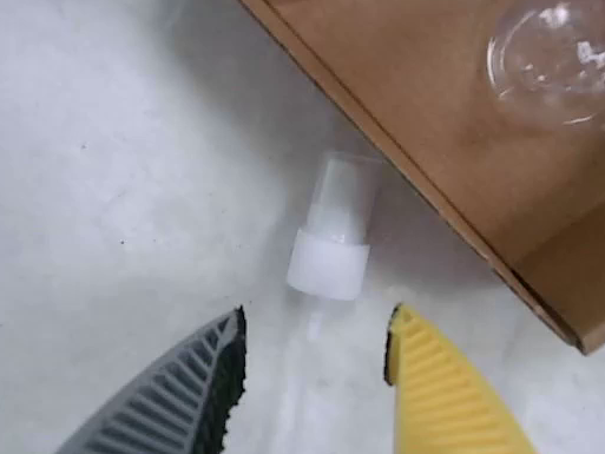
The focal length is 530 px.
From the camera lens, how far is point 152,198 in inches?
7.13

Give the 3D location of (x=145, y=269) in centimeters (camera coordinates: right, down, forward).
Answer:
(-5.5, 1.5, 18.4)

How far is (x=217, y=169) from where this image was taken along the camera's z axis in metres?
0.18

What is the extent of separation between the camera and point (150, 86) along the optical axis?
17.7cm

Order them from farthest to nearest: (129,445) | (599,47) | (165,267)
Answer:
(165,267) > (599,47) > (129,445)

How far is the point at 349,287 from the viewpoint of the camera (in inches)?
6.22

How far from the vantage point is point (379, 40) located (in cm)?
16.6

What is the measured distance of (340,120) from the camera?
0.563 feet

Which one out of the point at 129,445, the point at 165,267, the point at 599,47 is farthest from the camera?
the point at 165,267

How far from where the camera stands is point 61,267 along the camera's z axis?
0.617 ft

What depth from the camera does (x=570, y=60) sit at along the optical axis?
0.16m

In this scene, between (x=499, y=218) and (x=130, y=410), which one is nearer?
(x=130, y=410)

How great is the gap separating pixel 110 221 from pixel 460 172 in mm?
118

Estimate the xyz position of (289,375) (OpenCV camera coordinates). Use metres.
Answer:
(-0.005, 0.052, 0.184)

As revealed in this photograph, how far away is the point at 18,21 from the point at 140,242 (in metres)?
0.08

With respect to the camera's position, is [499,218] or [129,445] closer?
[129,445]

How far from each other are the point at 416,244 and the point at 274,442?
0.09 m

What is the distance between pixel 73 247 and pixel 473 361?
5.61 inches

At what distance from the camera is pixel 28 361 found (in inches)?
7.66

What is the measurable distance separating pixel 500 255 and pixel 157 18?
0.435 ft

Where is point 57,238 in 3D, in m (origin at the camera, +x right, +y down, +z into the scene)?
(-0.087, 0.004, 0.187)
